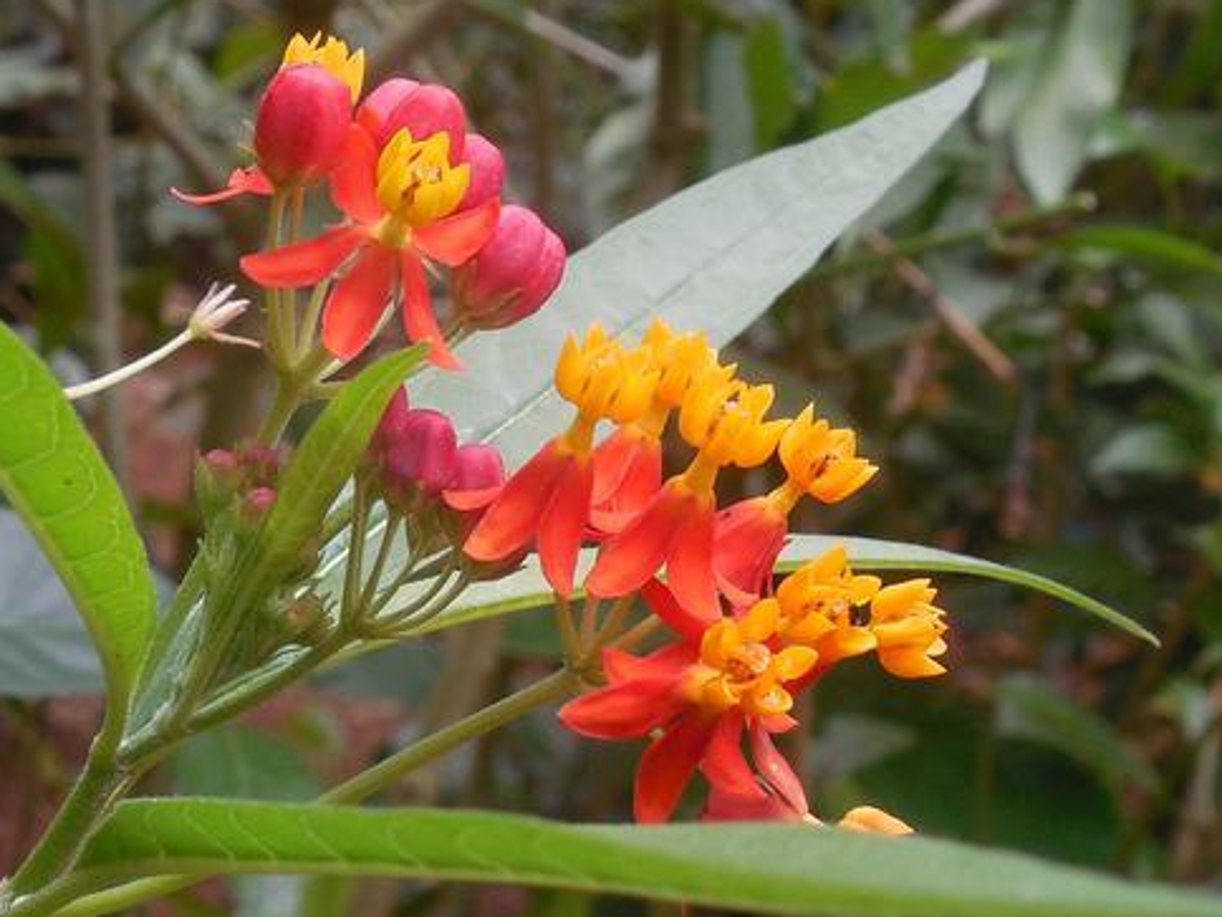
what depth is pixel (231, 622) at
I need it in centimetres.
20.8
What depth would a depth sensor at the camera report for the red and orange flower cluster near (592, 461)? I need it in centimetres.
20.9
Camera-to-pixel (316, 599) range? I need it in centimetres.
21.4
